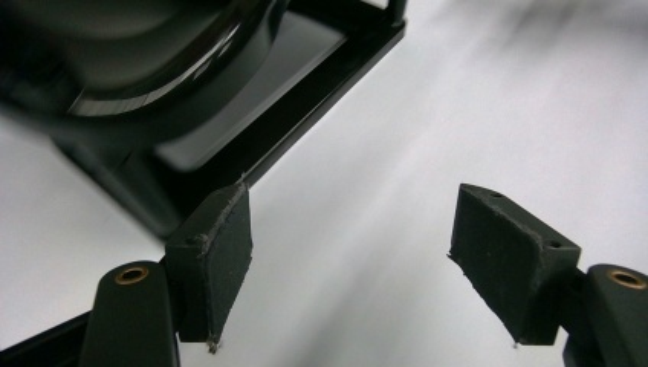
Point column 422, row 250 has a depth from the camera of 0.196m.
Between point column 488, row 338 and point column 173, row 201, the nearer to the camera turns out to be point column 488, row 338.
For point column 320, row 161 versus point column 294, row 303, the deeper object is point column 320, row 161.
By my estimate, point column 68, row 349 is 0.058m from the camera.
